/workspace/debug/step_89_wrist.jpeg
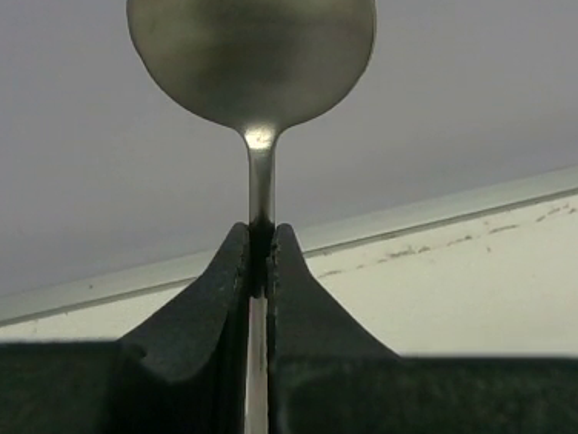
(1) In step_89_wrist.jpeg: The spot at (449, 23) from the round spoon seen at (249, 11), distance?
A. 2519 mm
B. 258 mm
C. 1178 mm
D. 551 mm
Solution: B
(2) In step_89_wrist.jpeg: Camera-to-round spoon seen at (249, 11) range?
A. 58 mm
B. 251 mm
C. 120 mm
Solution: C
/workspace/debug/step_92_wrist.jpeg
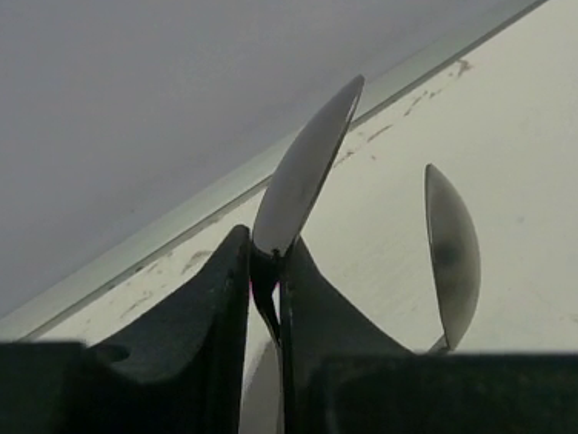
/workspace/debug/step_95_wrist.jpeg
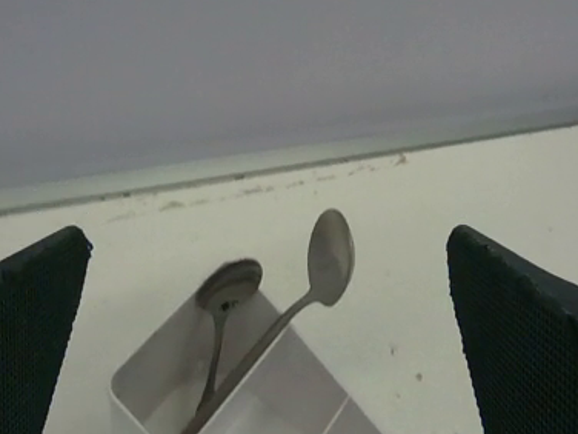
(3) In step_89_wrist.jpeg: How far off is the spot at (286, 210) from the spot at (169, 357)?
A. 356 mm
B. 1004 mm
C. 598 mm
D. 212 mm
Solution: A
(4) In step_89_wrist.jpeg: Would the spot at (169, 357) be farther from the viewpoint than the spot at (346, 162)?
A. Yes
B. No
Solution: B
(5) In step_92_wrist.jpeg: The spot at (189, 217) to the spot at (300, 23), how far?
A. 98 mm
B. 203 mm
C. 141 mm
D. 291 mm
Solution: C
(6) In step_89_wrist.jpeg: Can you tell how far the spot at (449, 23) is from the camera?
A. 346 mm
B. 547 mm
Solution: A
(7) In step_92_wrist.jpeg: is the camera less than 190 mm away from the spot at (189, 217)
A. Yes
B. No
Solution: B
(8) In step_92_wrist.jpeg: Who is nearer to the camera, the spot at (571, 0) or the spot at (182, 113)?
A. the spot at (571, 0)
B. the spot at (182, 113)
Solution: B
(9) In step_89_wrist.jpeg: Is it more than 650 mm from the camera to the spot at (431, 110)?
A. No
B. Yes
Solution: A
